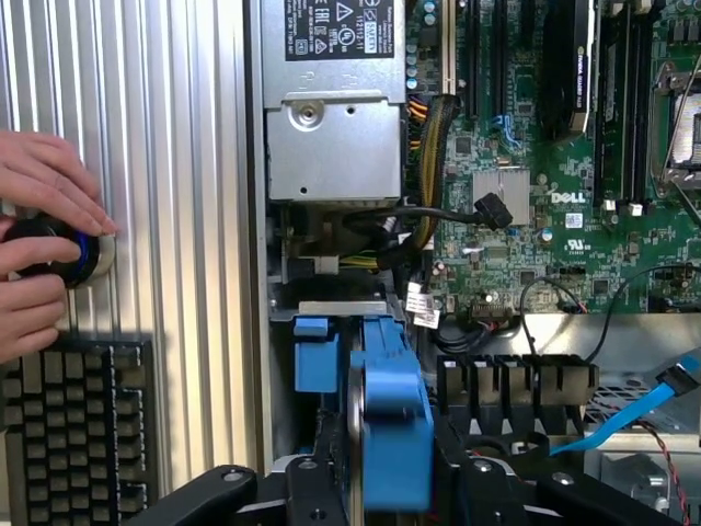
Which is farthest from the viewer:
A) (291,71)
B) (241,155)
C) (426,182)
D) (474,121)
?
(241,155)

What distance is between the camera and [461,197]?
13.64 inches

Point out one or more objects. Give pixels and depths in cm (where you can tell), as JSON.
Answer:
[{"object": "motherboard", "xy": [525, 164], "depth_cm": 34.1}, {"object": "disk", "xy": [392, 416]}, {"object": "keyboard", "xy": [76, 427], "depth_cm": 36.5}, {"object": "round button", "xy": [75, 270], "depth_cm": 35.7}]

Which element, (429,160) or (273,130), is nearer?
(273,130)

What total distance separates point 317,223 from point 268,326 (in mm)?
94

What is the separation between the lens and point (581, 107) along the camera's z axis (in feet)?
0.882

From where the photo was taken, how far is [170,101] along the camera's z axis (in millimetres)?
376

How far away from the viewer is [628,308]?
1.138ft

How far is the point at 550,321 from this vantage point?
367mm

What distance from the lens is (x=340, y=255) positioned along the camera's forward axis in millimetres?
284

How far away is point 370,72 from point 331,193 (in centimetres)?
5.8

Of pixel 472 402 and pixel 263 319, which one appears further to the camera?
pixel 472 402

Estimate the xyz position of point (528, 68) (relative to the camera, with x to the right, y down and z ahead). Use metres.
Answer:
(0.140, -0.157, 0.335)

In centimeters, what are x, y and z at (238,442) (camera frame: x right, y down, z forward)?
(-10.3, 16.1, 39.6)

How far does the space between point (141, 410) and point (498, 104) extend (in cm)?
39.1

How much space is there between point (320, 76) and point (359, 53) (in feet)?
0.069

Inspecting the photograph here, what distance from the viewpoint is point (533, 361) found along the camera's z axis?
0.293m

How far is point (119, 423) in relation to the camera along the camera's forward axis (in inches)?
14.23
